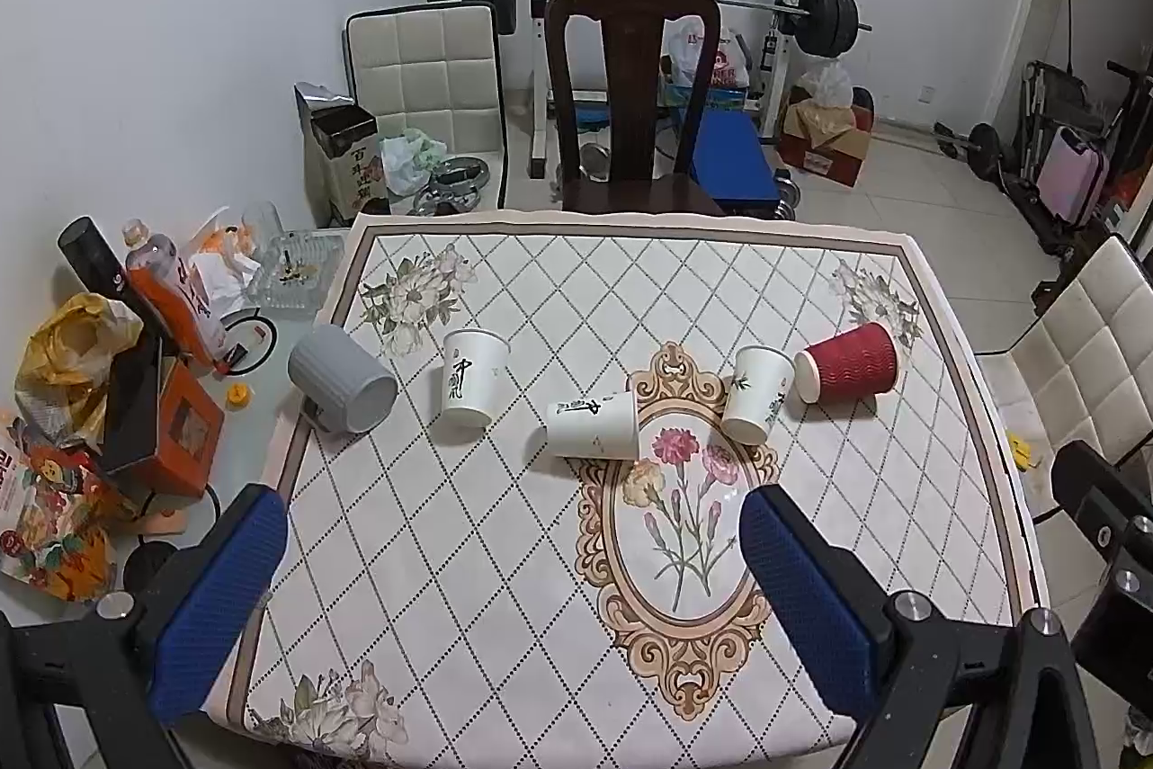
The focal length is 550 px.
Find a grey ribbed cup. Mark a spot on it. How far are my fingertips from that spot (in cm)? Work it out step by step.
Where the fingertips would meet: pixel (508, 470), depth ≈ 13.1 cm
Grey ribbed cup: pixel (342, 378), depth ≈ 55.6 cm
Forward = object depth − fingertip depth = 55.6 − 13.1 = 42.5 cm
Right of the fingertips ≈ -17.3 cm
Down from the fingertips ≈ 1.9 cm
Straight-line distance = √(forward² + right² + down²) = √(42.5² + (-17.3)² + 1.9²) = 45.9 cm
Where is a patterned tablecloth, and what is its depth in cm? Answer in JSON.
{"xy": [505, 580], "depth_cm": 48.6}
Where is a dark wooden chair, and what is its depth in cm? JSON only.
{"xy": [631, 95], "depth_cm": 125.1}
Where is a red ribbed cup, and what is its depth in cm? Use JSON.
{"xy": [848, 363], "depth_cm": 53.3}
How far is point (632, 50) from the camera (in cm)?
118.4
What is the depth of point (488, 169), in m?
1.434
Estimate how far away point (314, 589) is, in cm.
48.3
